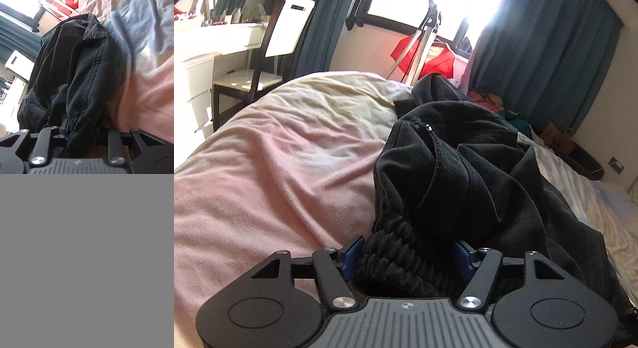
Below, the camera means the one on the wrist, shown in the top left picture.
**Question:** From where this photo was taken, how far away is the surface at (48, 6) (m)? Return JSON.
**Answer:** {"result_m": 1.070}

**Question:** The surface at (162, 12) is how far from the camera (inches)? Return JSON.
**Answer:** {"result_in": 7.1}

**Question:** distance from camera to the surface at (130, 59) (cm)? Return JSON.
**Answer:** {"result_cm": 19.8}

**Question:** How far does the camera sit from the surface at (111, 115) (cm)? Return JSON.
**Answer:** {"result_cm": 17.2}

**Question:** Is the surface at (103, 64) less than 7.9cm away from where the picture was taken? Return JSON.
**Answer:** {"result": false}

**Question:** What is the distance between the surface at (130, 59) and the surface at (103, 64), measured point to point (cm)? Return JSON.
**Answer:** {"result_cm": 8.1}

